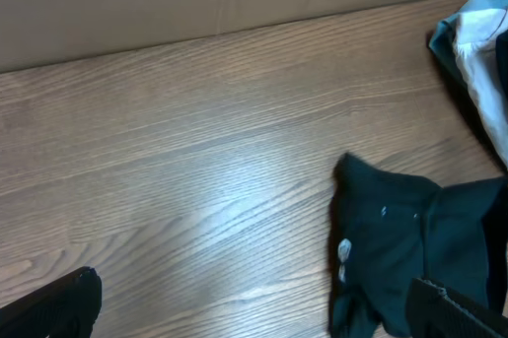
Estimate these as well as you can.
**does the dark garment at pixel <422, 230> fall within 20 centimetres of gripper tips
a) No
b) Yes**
a) No

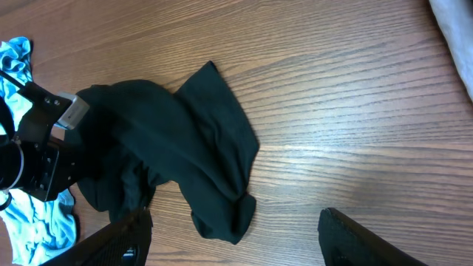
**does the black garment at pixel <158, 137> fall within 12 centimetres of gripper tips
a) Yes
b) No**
b) No

